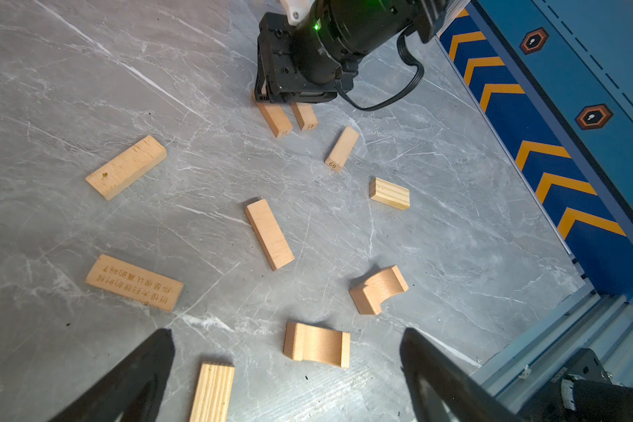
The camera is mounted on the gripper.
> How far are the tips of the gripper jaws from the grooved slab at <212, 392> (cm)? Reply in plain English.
The grooved slab at <212, 392> lies roughly 15.7 cm from the fingertips.
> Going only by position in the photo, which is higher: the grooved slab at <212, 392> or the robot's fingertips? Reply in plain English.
The robot's fingertips are higher in the photo.
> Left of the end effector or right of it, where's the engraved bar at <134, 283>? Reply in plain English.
To bring the tool in line with the engraved bar at <134, 283>, nudge it left.
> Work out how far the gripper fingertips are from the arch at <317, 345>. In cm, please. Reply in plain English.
The straight-line distance between the gripper tips and the arch at <317, 345> is 17.4 cm.
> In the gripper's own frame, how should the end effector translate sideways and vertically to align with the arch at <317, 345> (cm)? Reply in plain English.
The alignment correction needed for the arch at <317, 345> in the gripper's frame is 3.3 cm to the right and 14.1 cm down.
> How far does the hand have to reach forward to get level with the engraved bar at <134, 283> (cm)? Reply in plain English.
Ignoring sideways offset, the engraved bar at <134, 283> is ahead of the fingertips along the tool axis by 10.0 cm.
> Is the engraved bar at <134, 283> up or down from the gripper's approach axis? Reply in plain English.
In the gripper's frame, the vertical direction toward the engraved bar at <134, 283> is down.
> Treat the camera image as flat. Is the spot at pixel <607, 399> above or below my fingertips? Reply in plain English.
In the camera image, the spot at pixel <607, 399> is below the fingertips.
